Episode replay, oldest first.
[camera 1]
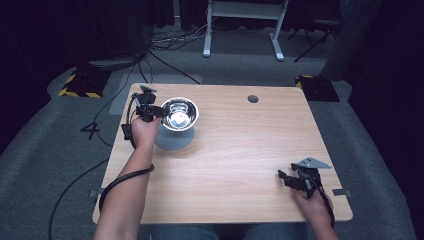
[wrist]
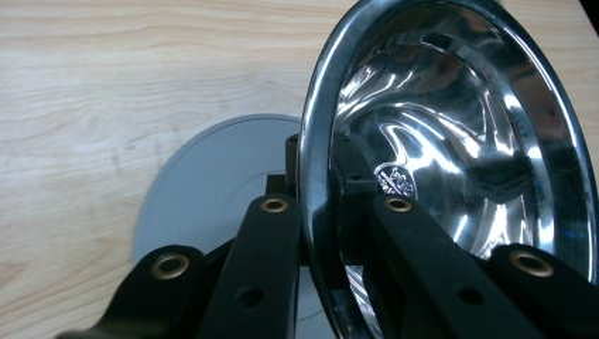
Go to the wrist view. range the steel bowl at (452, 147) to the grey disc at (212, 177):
12.4 cm.
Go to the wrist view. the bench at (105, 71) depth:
16.8 cm.
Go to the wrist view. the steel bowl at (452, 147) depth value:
13.8 cm.
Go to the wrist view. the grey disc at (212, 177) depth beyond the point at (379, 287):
10.4 cm.
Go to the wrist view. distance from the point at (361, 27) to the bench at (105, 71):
14.9 cm.
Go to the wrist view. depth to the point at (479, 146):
13.6 cm.
